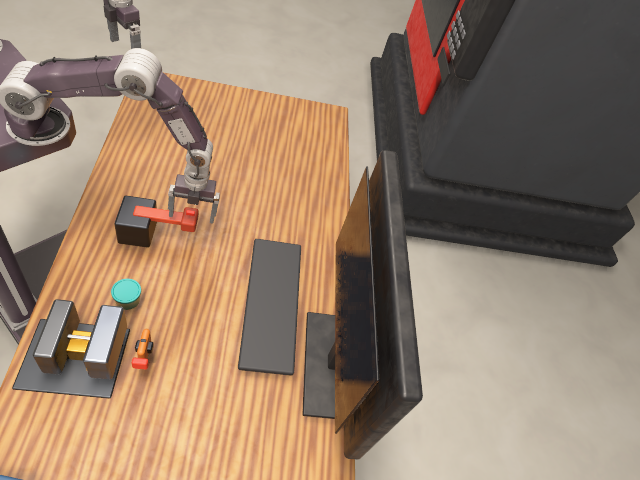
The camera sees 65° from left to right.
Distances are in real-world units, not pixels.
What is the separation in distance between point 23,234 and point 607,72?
108.50 inches

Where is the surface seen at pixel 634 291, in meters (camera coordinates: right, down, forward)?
(1.897, 0.311, 3.031)

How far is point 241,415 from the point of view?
1338 millimetres

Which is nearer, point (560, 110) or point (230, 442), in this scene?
point (230, 442)

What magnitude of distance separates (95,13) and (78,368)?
3119mm

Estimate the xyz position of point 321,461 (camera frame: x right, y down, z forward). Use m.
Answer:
(0.004, 0.578, 1.311)

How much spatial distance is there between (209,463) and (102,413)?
11.78 inches

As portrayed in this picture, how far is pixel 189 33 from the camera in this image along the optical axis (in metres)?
3.656

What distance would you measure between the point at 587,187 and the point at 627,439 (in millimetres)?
1284

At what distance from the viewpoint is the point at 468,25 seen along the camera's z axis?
2.163 metres

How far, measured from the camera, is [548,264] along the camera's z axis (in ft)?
9.891

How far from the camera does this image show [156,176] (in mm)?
1770

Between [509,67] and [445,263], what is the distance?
43.99 inches

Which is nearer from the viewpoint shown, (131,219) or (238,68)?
(131,219)

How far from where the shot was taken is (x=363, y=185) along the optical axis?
47.59 inches

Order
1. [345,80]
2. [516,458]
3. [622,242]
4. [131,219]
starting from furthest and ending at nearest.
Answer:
[345,80] → [622,242] → [516,458] → [131,219]

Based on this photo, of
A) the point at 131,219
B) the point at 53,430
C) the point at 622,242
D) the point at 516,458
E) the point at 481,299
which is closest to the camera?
the point at 53,430

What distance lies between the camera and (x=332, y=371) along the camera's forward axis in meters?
1.452

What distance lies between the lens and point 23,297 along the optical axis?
1.795 meters

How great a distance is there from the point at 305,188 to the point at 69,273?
0.847 m

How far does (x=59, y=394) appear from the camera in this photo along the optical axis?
127.4cm

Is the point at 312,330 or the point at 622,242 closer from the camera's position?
the point at 312,330

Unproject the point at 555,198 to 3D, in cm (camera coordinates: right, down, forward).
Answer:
(131.6, -23.2, 280.7)
